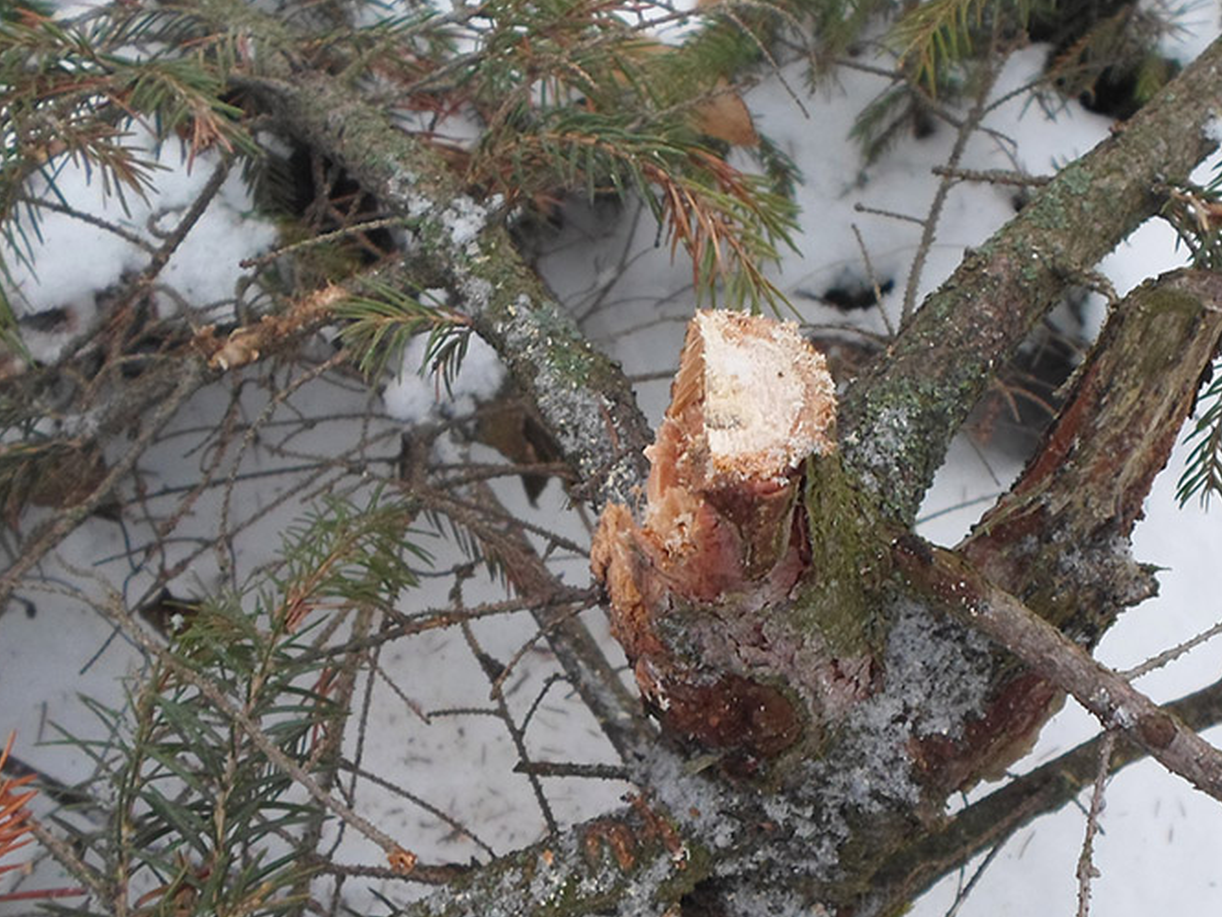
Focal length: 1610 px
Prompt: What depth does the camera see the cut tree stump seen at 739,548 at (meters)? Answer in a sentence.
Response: The cut tree stump seen at 739,548 sits 0.407 meters from the camera.

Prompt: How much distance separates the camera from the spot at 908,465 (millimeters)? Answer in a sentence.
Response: Relative to the camera, the spot at 908,465 sits at a depth of 484 millimeters.

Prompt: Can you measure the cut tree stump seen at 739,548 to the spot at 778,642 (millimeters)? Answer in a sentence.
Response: The cut tree stump seen at 739,548 and the spot at 778,642 sit about 39 millimeters from each other.

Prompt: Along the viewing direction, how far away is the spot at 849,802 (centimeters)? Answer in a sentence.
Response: The camera is separated from the spot at 849,802 by 48.2 centimeters.

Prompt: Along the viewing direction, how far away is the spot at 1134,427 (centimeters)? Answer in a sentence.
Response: The distance from the camera to the spot at 1134,427 is 45.8 centimeters.

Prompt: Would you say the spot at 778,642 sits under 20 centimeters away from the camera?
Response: no

